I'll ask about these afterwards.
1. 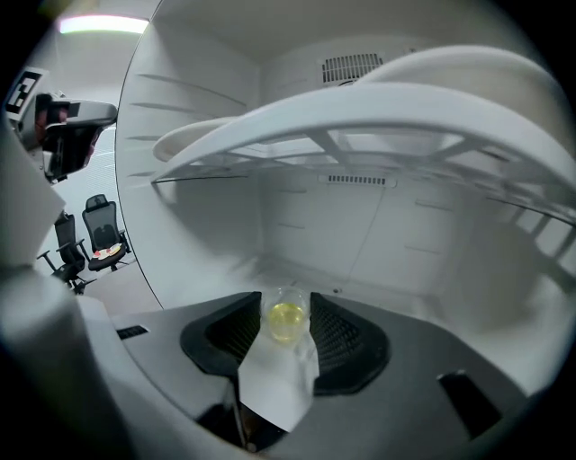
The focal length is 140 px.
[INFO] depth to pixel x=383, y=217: 161 mm.
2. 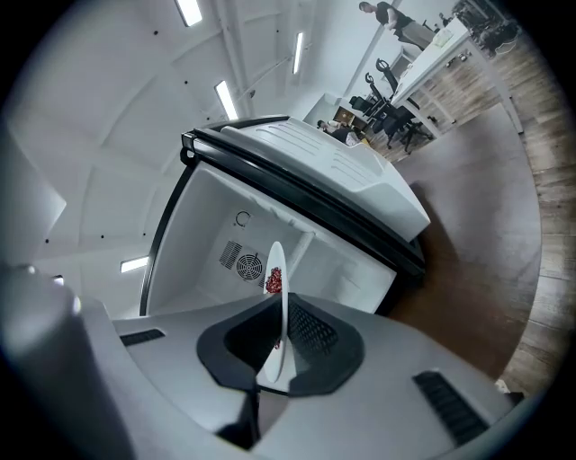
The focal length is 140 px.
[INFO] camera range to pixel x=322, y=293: 411 mm.
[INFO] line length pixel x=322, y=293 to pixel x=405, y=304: 254 mm.
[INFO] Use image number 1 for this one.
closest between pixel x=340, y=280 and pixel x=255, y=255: Pixel x=340, y=280.
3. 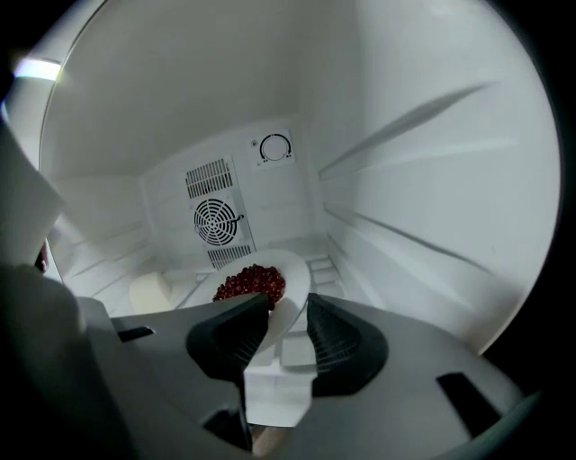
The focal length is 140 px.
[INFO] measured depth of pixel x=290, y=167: 194 mm.
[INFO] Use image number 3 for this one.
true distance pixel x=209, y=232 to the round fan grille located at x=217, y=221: 28 mm.
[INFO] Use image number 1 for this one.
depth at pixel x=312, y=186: 200 mm.
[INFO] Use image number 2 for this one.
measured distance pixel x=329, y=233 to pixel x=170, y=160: 3432 mm.
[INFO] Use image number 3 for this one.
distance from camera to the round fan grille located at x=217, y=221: 211 mm.
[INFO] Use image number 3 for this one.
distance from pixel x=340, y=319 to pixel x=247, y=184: 205 mm.
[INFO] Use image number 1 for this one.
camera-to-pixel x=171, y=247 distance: 147 mm.
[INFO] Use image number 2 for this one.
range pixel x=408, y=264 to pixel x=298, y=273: 304 mm.
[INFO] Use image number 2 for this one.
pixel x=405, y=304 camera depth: 197 mm.
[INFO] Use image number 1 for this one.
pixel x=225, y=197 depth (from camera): 207 mm.
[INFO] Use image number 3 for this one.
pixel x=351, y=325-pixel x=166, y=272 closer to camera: Pixel x=351, y=325.
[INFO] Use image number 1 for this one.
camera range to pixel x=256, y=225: 274 mm.
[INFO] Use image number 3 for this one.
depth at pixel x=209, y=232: 220 mm.
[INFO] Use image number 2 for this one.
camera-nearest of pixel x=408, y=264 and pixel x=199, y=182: Pixel x=408, y=264.
